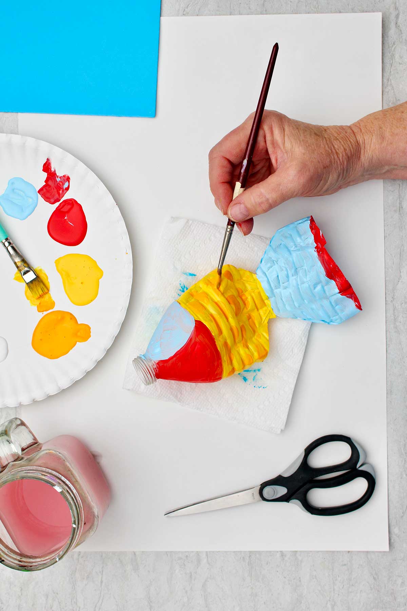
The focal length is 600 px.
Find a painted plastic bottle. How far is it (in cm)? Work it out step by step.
Location: (246, 310)
Opposite edges: (138, 374), (332, 260)
Size in the image = √((332 − 138)² + (374 − 260)²) = 225 px
Actual size ≈ 20.3 cm
Depth = focal length × actual size ÷ size in the image = 600 × 20.3 ÷ 225 = 54.1 cm
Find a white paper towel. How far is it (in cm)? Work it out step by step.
Location: (245, 387)
Opposite edges: (168, 223), (270, 430)
Size in the image = √((270 − 168)² + (430 − 223)²) = 231 px
Actual size ≈ 22.0 cm
Depth = focal length × actual size ÷ size in the image = 600 × 22.0 ÷ 231 = 57.1 cm
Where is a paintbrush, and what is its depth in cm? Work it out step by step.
Location: (248, 156)
Opposite edges: (216, 284), (277, 44)
Size in the image = √((277 − 216)² + (284 − 44)²) = 248 px
Actual size ≈ 20.3 cm
Depth = focal length × actual size ÷ size in the image = 600 × 20.3 ÷ 248 = 49.1 cm
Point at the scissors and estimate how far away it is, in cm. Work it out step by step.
Location: (300, 484)
Opposite edges: (167, 515), (371, 467)
Size in the image = √((371 − 167)² + (515 − 467)²) = 210 px
Actual size ≈ 19.9 cm
Depth = focal length × actual size ÷ size in the image = 600 × 19.9 ÷ 210 = 56.9 cm
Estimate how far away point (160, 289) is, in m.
0.572
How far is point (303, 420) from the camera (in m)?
0.578
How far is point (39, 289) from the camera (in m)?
0.573
